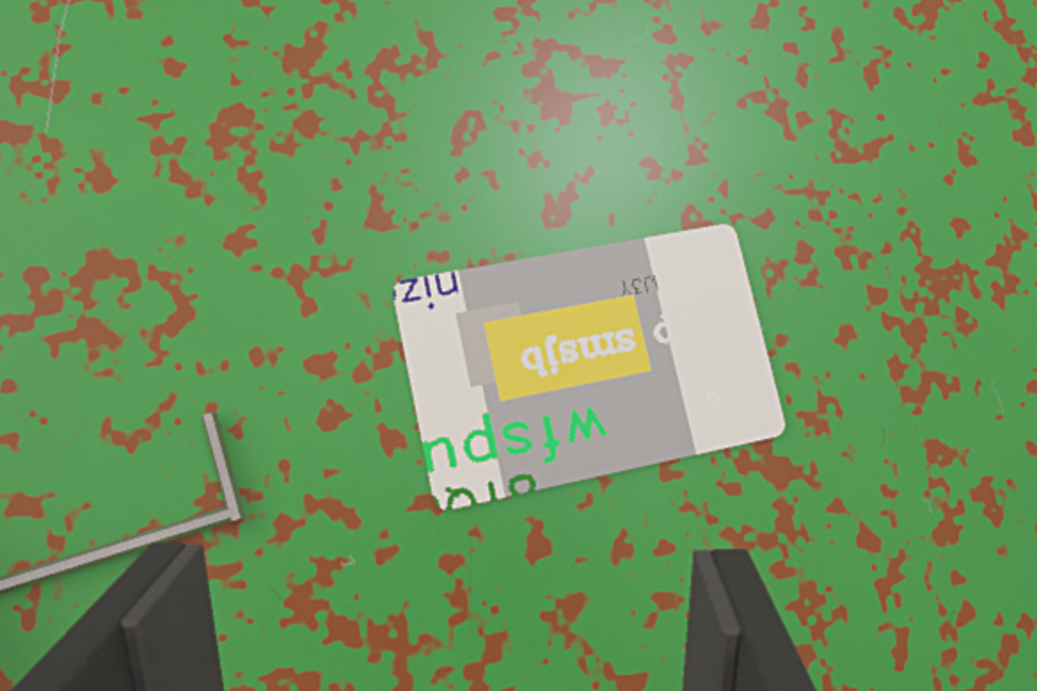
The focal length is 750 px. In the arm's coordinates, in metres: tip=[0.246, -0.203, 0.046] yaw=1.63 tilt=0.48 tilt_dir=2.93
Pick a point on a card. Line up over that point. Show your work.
Card: at (585, 363)
Going straight down, the gripper lands at: (443, 563)
Offset right in the image: about 0.032 m
Offset up in the image: about 0.046 m
Image right, in the arm's axes = (cos(yaw), sin(yaw)) = (cos(1.63), sin(1.63)) = (-0.059, 0.998)
Image up, in the arm's axes = (-sin(yaw), cos(yaw)) = (-0.998, -0.059)
Move = offset right * image right + offset up * image up = 0.032 * (-0.059, 0.998) + 0.046 * (-0.998, -0.059) = (-0.048, 0.029) m
New position = tip + move = (0.246, -0.203) + (-0.048, 0.029) = (0.198, -0.174) m
Length of the move = sqrt((-0.048)^2 + 0.029^2) = 0.056 m
Lined up before the move (within 0.02 m)? 0.056 >= 0.02, so no
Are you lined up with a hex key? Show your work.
Hex key: at (135, 540)
Going straight down, the gripper lands at: (443, 563)
Offset right in the image: about -0.065 m
Offset up in the image: about 0.005 m
Image right, in the arm's axes = (cos(yaw), sin(yaw)) = (cos(1.63), sin(1.63)) = (-0.059, 0.998)
Image up, in the arm's axes = (-sin(yaw), cos(yaw)) = (-0.998, -0.059)
Move = offset right * image right + offset up * image up = -0.065 * (-0.059, 0.998) + 0.005 * (-0.998, -0.059) = (-0.001, -0.065) m
New position = tip + move = (0.246, -0.203) + (-0.001, -0.065) = (0.245, -0.268) m
Length of the move = sqrt((-0.001)^2 + (-0.065)^2) = 0.065 m
Lined up (within 0.02 m)? 0.065 >= 0.02, so no
